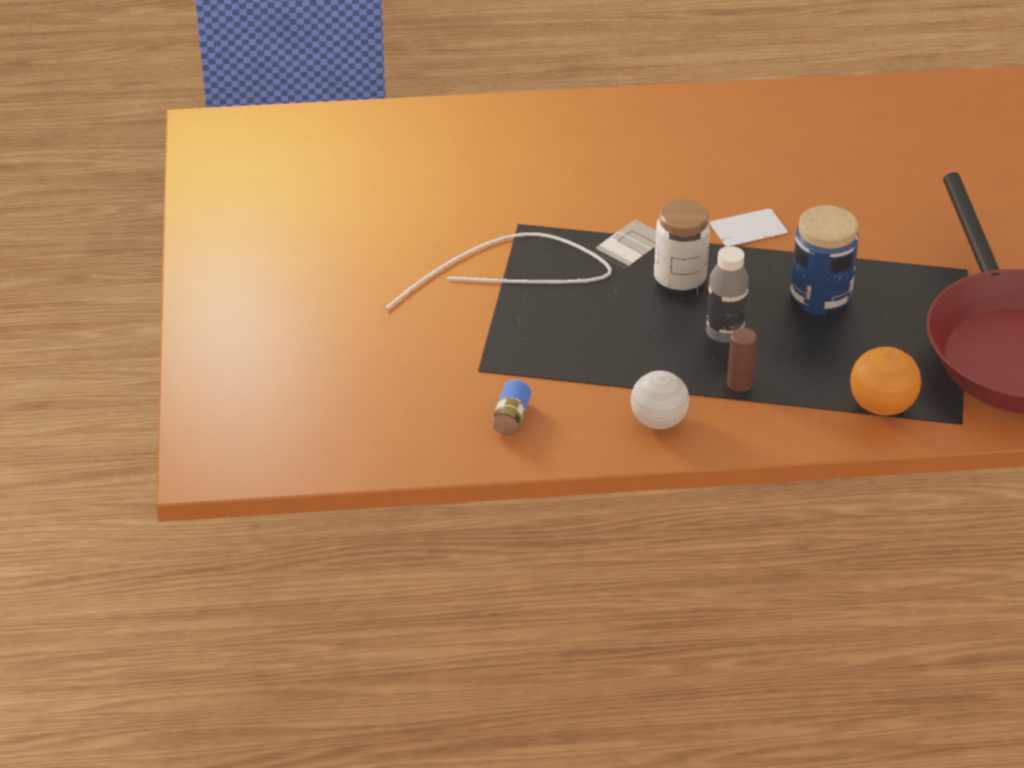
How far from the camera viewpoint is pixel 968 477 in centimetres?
394.1

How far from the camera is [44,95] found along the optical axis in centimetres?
478.5

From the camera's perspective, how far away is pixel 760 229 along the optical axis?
9.905ft

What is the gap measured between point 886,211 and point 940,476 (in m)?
0.992

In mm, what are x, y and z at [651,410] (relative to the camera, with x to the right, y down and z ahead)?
(158, 30, 2696)

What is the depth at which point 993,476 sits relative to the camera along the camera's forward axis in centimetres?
394.3

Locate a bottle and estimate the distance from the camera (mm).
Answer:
(727, 295), 2804 mm

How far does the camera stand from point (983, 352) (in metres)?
2.832

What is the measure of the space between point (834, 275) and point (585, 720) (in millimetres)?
981

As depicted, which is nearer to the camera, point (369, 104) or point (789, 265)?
point (789, 265)

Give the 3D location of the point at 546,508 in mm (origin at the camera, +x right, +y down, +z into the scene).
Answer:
(56, 204, 3883)

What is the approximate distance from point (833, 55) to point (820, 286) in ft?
7.027

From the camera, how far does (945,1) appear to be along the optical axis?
505.8 centimetres

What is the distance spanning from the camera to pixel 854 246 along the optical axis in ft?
9.292

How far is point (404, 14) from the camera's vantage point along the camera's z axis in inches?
197.49

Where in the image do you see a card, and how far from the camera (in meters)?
[748, 227], 3.022 meters

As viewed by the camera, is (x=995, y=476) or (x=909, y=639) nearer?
(x=909, y=639)

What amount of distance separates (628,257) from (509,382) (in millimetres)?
310

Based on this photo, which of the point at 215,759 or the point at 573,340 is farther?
the point at 215,759
